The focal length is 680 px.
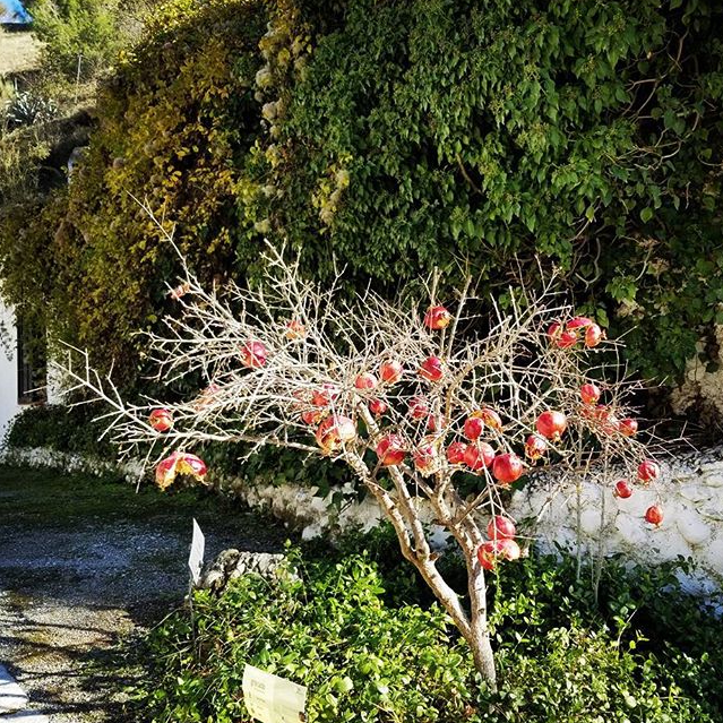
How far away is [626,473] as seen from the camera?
2511mm

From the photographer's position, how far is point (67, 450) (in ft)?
12.1

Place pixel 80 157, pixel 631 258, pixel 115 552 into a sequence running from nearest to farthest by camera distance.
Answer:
pixel 631 258, pixel 115 552, pixel 80 157

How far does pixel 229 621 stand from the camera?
7.43 feet

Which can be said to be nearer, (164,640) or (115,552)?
(164,640)

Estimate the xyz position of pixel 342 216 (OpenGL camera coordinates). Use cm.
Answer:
(-8, 63, -297)

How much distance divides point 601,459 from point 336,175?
1.60 m

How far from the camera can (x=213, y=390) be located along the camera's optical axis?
1668mm

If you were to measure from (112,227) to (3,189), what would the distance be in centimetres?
55

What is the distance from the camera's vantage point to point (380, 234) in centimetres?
289

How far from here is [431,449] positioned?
1677 mm

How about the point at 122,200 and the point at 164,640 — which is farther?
the point at 122,200

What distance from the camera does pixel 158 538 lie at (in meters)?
3.33

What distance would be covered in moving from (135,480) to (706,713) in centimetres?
296

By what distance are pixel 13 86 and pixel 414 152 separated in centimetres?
185

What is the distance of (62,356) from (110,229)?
0.75 m

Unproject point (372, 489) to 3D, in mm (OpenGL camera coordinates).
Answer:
(29, -326, -1729)

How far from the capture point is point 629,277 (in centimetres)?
256

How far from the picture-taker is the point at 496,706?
1831 millimetres

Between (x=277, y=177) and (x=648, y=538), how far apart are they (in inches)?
88.9

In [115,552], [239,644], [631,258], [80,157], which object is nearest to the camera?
[239,644]

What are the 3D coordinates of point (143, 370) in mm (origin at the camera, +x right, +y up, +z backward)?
(-1231, -52, -3888)

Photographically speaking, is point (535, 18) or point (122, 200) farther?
point (122, 200)
